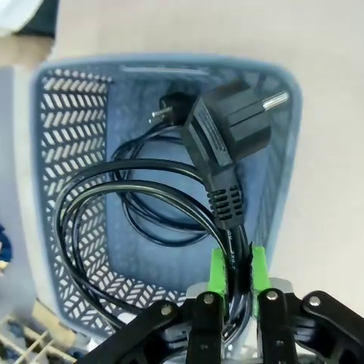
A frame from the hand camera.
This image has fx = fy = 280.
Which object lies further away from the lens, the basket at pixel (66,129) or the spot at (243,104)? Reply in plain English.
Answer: Of the basket at pixel (66,129) and the spot at (243,104), the one farther from the camera is the basket at pixel (66,129).
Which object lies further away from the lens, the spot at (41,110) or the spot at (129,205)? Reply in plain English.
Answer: Of the spot at (41,110) and the spot at (129,205), the one farther from the camera is the spot at (129,205).
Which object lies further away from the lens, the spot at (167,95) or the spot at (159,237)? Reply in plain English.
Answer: Of the spot at (167,95) and the spot at (159,237), the one farther from the camera is the spot at (159,237).
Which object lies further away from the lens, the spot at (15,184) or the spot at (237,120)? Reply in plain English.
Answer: Of the spot at (15,184) and the spot at (237,120), the one farther from the camera is the spot at (15,184).
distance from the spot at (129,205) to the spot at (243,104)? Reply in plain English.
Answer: A straight line from the spot at (129,205) to the spot at (243,104) would be 264 millimeters long.
